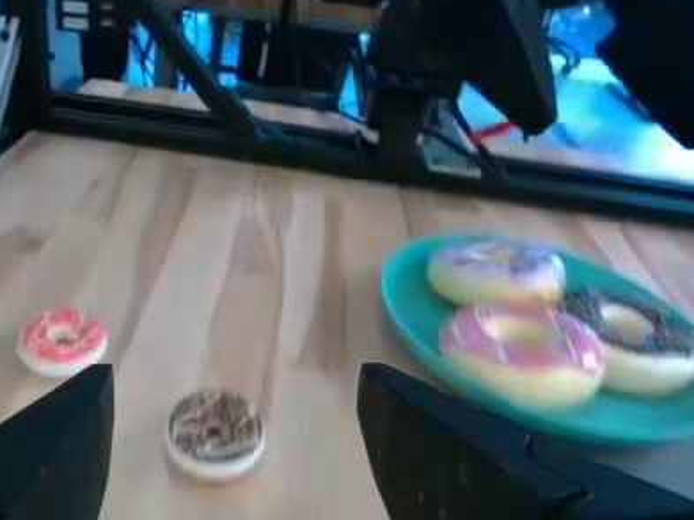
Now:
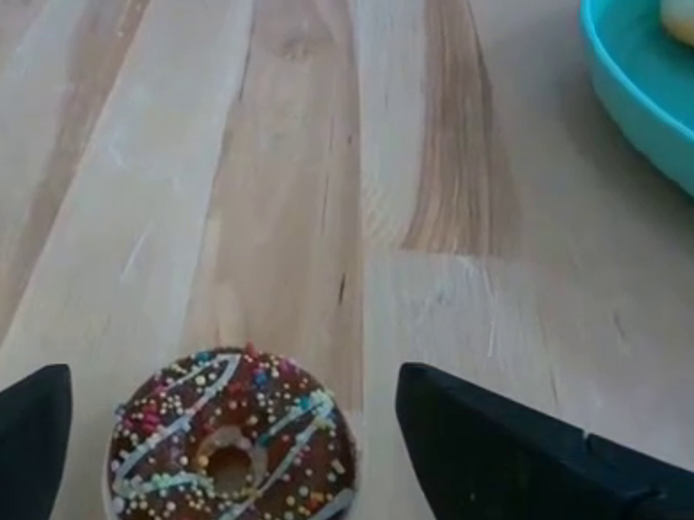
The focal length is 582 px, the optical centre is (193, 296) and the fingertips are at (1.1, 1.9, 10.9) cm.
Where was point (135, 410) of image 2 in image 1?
[179, 407]
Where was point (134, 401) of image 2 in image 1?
[178, 404]
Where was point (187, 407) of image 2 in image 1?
[200, 407]
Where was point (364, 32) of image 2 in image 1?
[289, 265]
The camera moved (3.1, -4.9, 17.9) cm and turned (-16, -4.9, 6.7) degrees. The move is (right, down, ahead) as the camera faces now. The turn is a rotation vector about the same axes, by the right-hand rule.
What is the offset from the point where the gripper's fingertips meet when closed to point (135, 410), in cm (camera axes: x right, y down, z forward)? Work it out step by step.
In image 1: (179, 407)
Lens distortion: small
Without the rotation = (179, 407) rotated by (16, 4.9, -6.7) degrees = (232, 241)
Parallax in y = 241 - 410 = -169 px
Pixels from centre = 241 - 296 = -55 px
Depth = (focal length * move down - pixels from centre * move ahead) / parallax = (582 * (-4.9) - (-55) * 17.9) / (-169) = (-2851.8 - (-984.5)) / (-169) = -1867.3 / (-169) = 11.0 cm
Right of the camera = (x - centre x) * depth / focal length = (135 - 193) * 11.0 / 582 = -1.1 cm
Down from the camera = (y - centre y) * depth / focal length = (410 - 296) * 11.0 / 582 = 2.2 cm
Offset = (right, down, depth) - fingertips = (-1.1, 2.2, 11.0) - (1.1, 1.9, 10.9) = (-2.2, 0.3, 0.1) cm
If I closed now, would that point be between the fingertips? maybe
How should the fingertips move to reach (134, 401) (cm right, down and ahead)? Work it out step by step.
In image 1: (178, 404)
Lens distortion: small
Without the rotation = (178, 404) rotated by (16, 4.9, -6.7) degrees = (231, 238)
Parallax in y = 238 - 401 = -163 px
Pixels from centre = 238 - 296 = -58 px
Depth = (focal length * move down - pixels from centre * move ahead) / parallax = (582 * (-4.9) - (-58) * 17.9) / (-163) = (-2851.8 - (-1038.2)) / (-163) = -1813.6 / (-163) = 11.1 cm
Right of the camera = (x - centre x) * depth / focal length = (134 - 193) * 11.1 / 582 = -1.1 cm
Down from the camera = (y - centre y) * depth / focal length = (401 - 296) * 11.1 / 582 = 2.0 cm
Offset = (right, down, depth) - fingertips = (-1.1, 2.0, 11.1) - (1.1, 1.9, 10.9) = (-2.2, 0.1, 0.2) cm
If I closed now, would that point be between the fingertips? maybe
